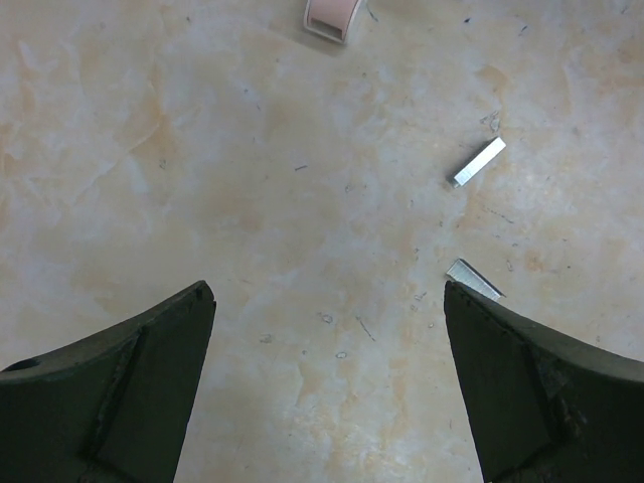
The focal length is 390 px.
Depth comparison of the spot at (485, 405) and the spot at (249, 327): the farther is the spot at (249, 327).
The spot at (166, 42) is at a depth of 232mm.
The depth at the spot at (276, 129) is 234mm.
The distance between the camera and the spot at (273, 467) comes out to 242mm.
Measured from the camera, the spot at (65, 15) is 232mm away.
